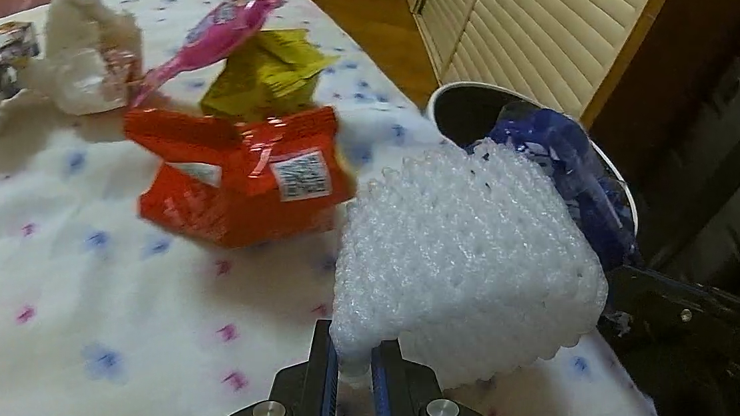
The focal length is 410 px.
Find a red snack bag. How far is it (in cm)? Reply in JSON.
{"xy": [248, 177], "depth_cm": 12.8}
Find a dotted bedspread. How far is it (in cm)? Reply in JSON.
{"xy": [15, 304], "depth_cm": 11.6}
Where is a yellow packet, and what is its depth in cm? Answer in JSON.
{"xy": [268, 73], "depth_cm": 17.3}
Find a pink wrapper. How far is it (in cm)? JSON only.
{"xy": [221, 33], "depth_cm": 16.7}
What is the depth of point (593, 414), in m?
0.148
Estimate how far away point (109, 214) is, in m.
0.155
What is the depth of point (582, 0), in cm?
60.6
